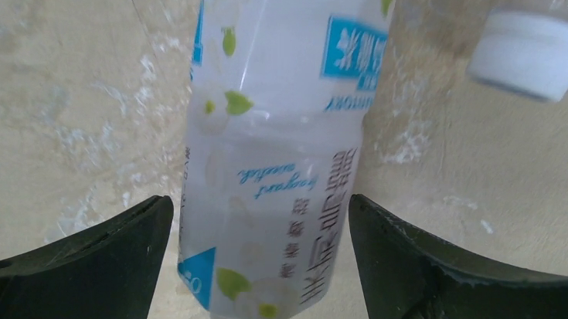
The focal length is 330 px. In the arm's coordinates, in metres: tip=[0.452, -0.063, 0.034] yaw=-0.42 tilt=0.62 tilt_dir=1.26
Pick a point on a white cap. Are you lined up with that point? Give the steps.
White cap: at (534, 50)
Spot straight below the gripper: (259, 200)
Error right in the image ≈ 0.086 m
Error up in the image ≈ 0.064 m
Image right, in the arm's axes = (cos(yaw), sin(yaw)) = (cos(-0.42), sin(-0.42)) = (0.913, -0.408)
Image up, in the arm's axes = (-sin(yaw), cos(yaw)) = (0.408, 0.913)
Move = error right * image right + error up * image up = 0.086 * (0.913, -0.408) + 0.064 * (0.408, 0.913) = (0.105, 0.023) m
Goal = tip + move = (0.452, -0.063) + (0.105, 0.023) = (0.557, -0.040) m
Distance to move = sqrt(0.105^2 + 0.023^2) = 0.107 m
Lined up (within 0.02 m)? 0.107 >= 0.02, so no
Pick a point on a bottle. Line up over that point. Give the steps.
Bottle: at (294, 14)
Spot straight below the gripper: (259, 200)
Error right in the image ≈ 0.016 m
Error up in the image ≈ 0.070 m
Image right, in the arm's axes = (cos(yaw), sin(yaw)) = (cos(-0.42), sin(-0.42)) = (0.913, -0.408)
Image up, in the arm's axes = (-sin(yaw), cos(yaw)) = (0.408, 0.913)
Move = error right * image right + error up * image up = 0.016 * (0.913, -0.408) + 0.070 * (0.408, 0.913) = (0.043, 0.057) m
Goal = tip + move = (0.452, -0.063) + (0.043, 0.057) = (0.495, -0.006) m
Distance to move = sqrt(0.043^2 + 0.057^2) = 0.071 m
Already lined up (within 0.02 m)? 0.071 >= 0.02, so no
